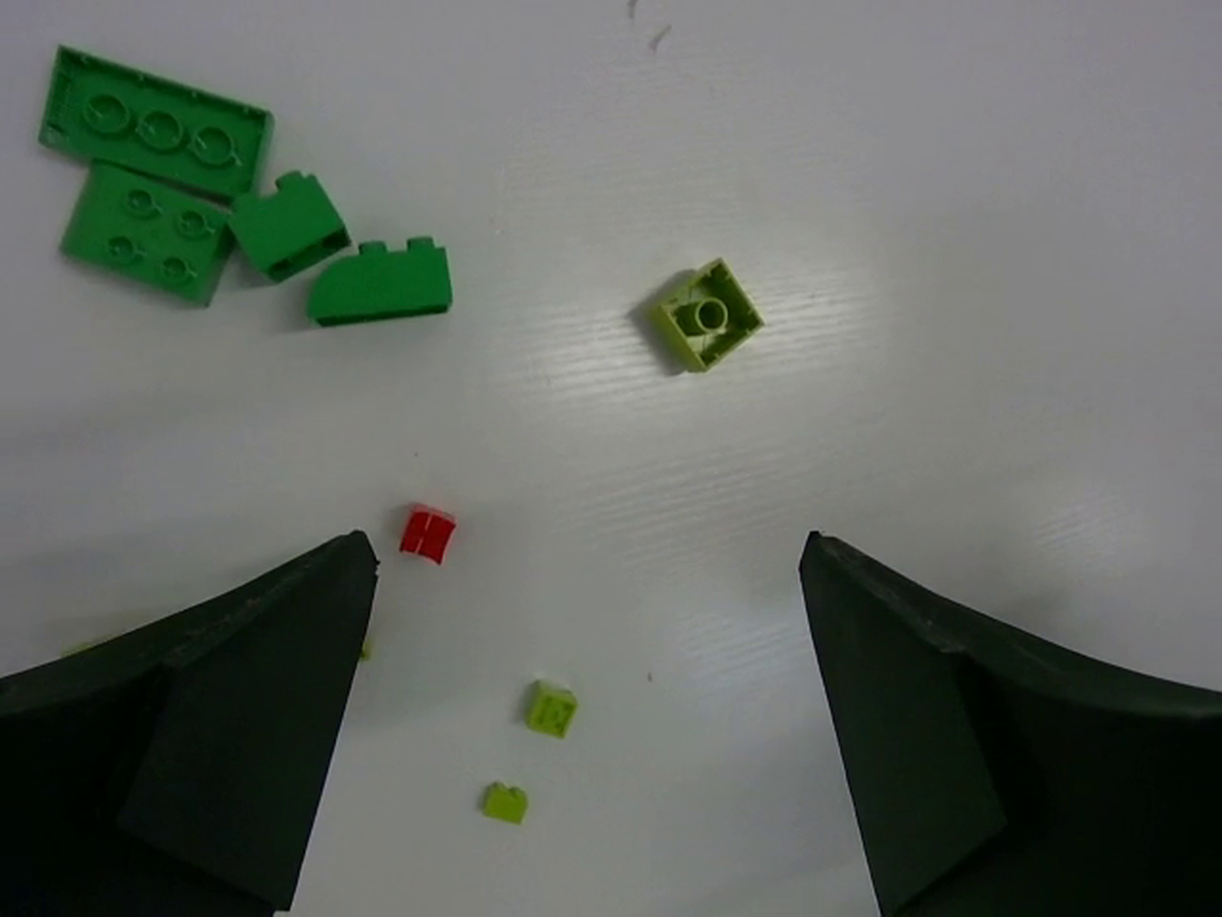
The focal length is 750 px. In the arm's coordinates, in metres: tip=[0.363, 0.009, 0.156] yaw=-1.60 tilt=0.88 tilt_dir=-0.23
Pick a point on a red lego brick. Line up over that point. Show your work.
Red lego brick: pixel (430, 526)
Spot straight below the gripper: (511, 500)
Error right in the image ~ -0.032 m
Error up in the image ~ -0.007 m
Image right, in the arm's axes = (cos(yaw), sin(yaw)) = (cos(-1.60), sin(-1.60)) = (-0.029, -1.000)
Image up, in the arm's axes = (-sin(yaw), cos(yaw)) = (1.000, -0.029)
Move = error right * image right + error up * image up = -0.032 * (-0.029, -1.000) + (-0.007) * (1.000, -0.029) = (-0.006, 0.032) m
Goal = tip + move = (0.363, 0.009) + (-0.006, 0.032) = (0.357, 0.041) m
Distance to move = sqrt((-0.006)**2 + 0.032**2) = 0.033 m
Lined up to begin with (within 0.02 m)? 0.033 >= 0.02, so no
